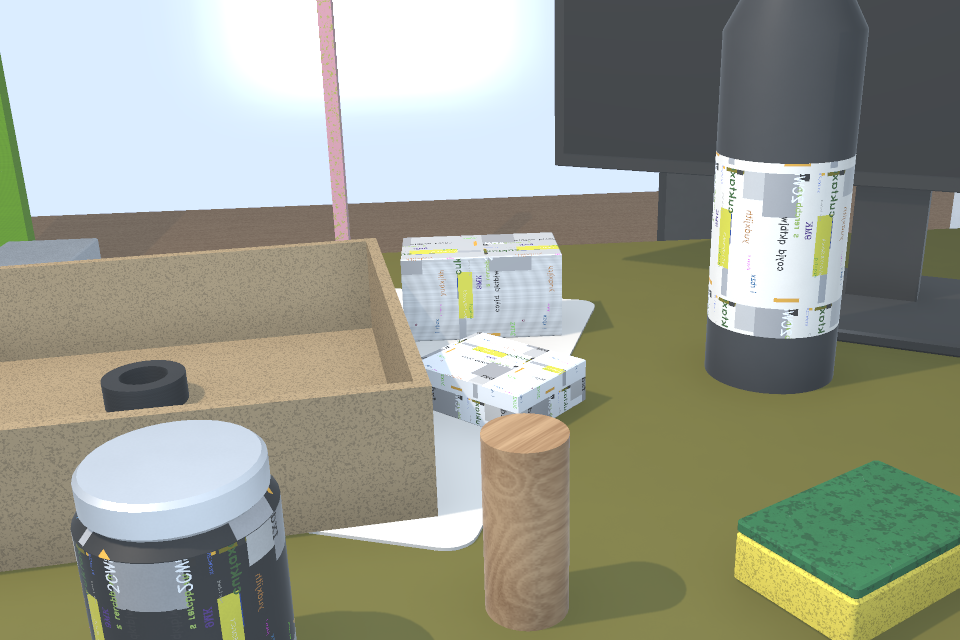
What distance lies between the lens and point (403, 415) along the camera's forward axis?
19.29 inches

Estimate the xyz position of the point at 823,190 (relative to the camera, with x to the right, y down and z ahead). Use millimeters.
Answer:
(214, -81, 606)

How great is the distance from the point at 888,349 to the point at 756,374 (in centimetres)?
13.8

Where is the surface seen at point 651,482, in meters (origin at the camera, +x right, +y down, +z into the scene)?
(0.096, 0.091, 0.544)

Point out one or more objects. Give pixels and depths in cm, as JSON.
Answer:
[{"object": "box", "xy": [502, 379], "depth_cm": 60.8}]

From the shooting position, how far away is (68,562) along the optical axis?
481mm

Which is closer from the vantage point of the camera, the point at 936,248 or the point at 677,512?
the point at 677,512

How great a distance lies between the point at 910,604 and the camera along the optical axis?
421 mm

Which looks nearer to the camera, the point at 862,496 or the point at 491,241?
the point at 862,496

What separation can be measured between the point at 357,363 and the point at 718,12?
0.402m

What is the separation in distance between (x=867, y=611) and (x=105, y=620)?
29.9 cm

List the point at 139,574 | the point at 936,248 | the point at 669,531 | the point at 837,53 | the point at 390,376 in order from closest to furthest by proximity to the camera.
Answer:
the point at 139,574 → the point at 669,531 → the point at 837,53 → the point at 390,376 → the point at 936,248

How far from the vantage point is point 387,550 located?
0.487 metres

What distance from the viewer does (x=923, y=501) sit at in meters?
0.456

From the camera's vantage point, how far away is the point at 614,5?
2.679ft

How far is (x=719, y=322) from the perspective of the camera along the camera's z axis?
2.172 feet

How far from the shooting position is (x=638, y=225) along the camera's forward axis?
4519 millimetres

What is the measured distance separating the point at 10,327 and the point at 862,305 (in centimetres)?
66.2
